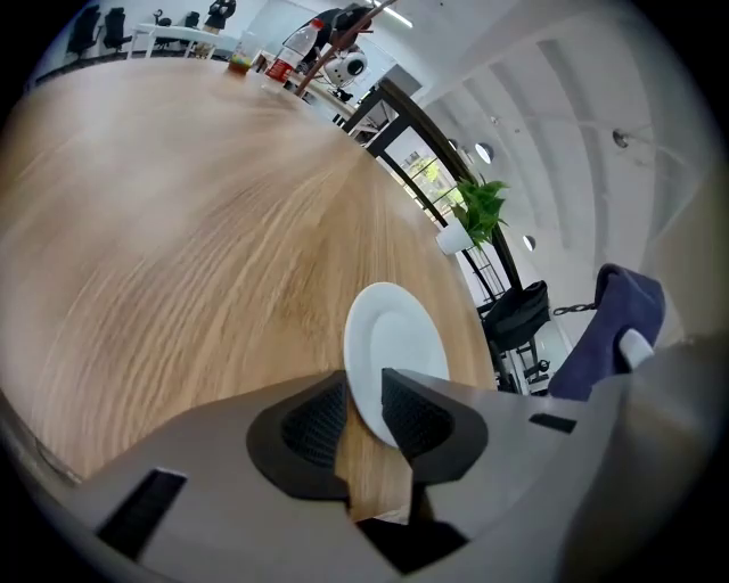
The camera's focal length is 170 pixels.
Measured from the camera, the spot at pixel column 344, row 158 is 12 inches away.
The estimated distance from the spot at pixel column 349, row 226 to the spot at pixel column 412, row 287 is 5 inches.
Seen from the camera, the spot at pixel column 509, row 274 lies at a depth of 36 inches.
